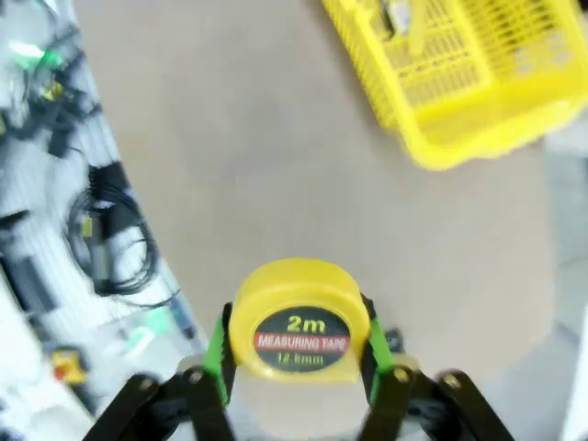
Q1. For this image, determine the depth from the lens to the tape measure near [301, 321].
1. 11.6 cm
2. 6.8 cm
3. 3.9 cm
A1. 1

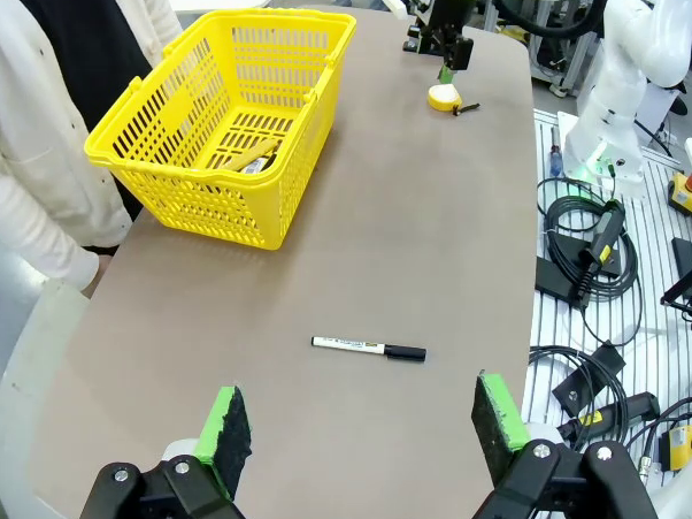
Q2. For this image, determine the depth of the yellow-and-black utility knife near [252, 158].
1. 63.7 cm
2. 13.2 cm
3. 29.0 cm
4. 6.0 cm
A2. 1

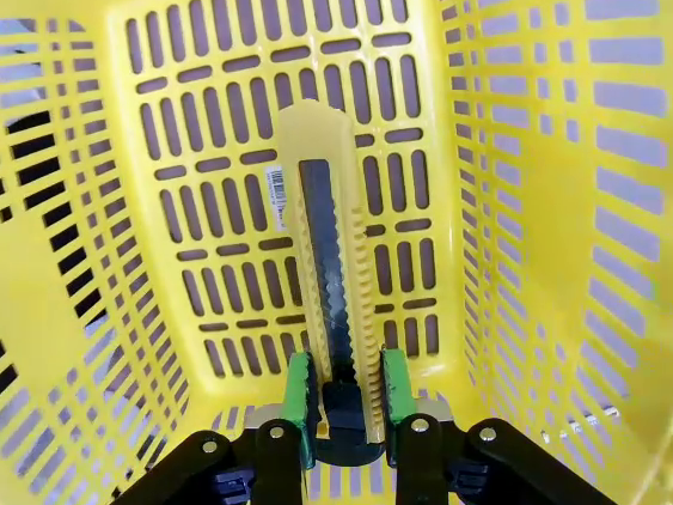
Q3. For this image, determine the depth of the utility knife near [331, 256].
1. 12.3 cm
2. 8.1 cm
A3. 1

